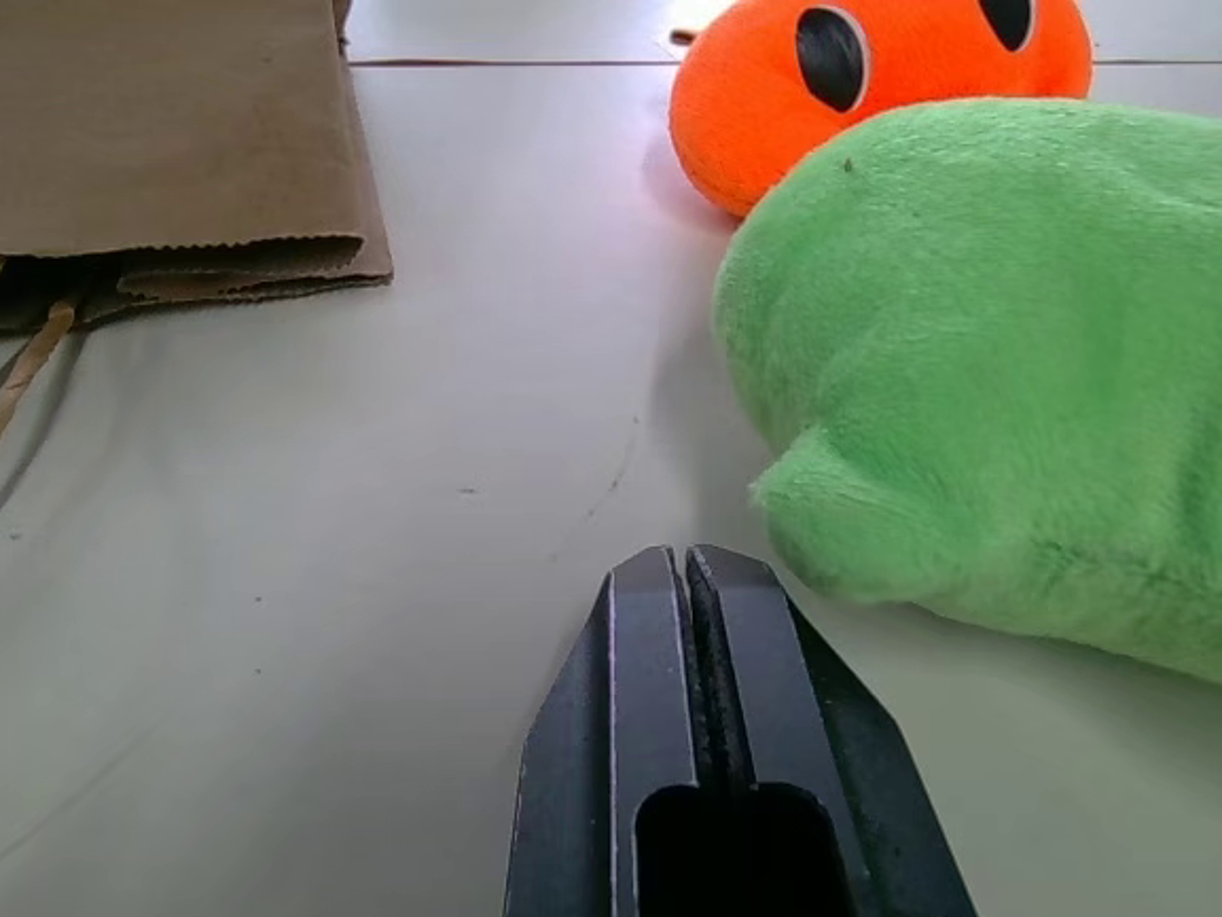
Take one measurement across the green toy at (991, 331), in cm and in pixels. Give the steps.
Real size: about 6.9 cm
Edges: (991, 100), (991, 627)
Size in the image = 627 - 100 = 527 px
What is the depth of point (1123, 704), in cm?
10.8
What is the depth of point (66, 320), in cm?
15.1
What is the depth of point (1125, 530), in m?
0.089
